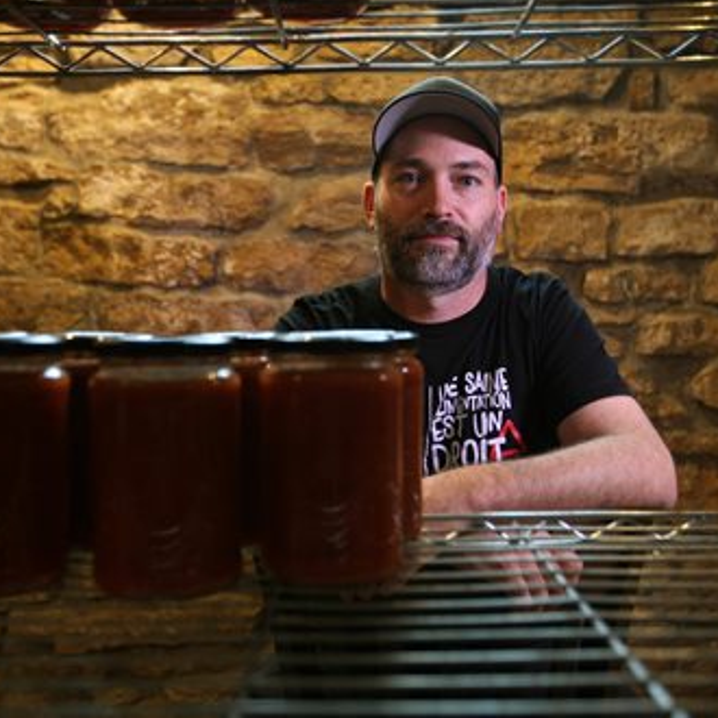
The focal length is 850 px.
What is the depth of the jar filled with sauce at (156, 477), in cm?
59.4
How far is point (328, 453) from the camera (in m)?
0.609
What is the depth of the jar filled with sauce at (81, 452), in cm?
66.7
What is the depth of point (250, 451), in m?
0.674
